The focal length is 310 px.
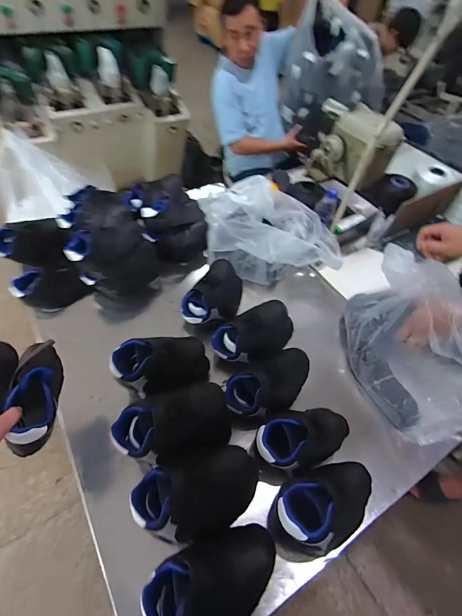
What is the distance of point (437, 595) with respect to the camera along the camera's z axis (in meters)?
1.081

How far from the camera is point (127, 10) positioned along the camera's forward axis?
5.434 ft

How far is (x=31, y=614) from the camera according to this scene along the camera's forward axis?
1.034 metres

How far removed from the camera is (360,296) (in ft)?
2.901

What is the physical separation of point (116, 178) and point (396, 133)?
1.660 metres

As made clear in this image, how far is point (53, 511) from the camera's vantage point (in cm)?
118.3

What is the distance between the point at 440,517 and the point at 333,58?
1962mm

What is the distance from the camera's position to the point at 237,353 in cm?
73.0

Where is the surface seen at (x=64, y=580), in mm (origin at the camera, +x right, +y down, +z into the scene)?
(-580, 948, 1082)

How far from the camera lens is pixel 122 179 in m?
2.080

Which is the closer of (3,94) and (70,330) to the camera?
(70,330)

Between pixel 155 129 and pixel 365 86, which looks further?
pixel 155 129

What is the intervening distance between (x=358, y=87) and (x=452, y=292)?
4.627 ft

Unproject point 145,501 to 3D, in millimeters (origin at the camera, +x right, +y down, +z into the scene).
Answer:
(-137, 313, 503)

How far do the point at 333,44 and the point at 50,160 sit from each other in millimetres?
1444

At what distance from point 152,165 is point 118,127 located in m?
0.292

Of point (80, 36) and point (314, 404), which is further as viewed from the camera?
point (80, 36)

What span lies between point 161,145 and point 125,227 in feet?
4.690

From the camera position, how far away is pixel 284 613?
1.020 meters

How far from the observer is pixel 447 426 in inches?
27.43

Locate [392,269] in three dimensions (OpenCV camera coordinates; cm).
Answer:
(41.6, -9.8, 80.3)

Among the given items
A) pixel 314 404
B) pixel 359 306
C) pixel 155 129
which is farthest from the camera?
pixel 155 129

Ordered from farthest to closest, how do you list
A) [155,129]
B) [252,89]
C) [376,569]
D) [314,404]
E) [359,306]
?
[155,129] > [252,89] > [376,569] > [359,306] > [314,404]
